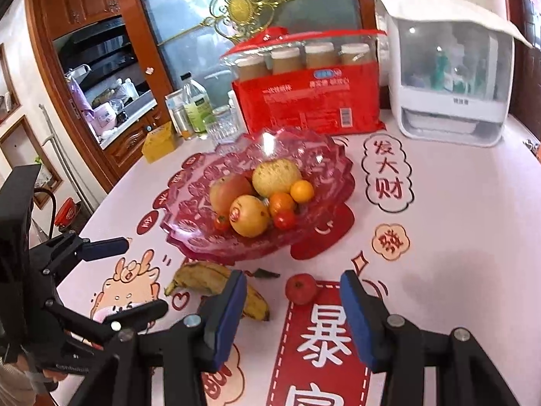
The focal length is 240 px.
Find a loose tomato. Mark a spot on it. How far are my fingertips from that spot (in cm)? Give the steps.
Where the fingertips would meet: pixel (294, 278), depth ≈ 12.9 cm
Loose tomato: pixel (301, 288), depth ≈ 23.5 cm
Forward = object depth − fingertip depth = 23.5 − 12.9 = 10.6 cm
Right of the fingertips ≈ 0.7 cm
Down from the fingertips ≈ 4.0 cm
Straight-line distance = √(forward² + right² + down²) = √(10.6² + 0.7² + 4.0²) = 11.4 cm
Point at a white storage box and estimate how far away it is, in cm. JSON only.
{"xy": [450, 77], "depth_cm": 30.0}
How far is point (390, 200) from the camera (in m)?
0.33
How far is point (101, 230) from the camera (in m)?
0.44
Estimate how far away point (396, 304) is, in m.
0.22
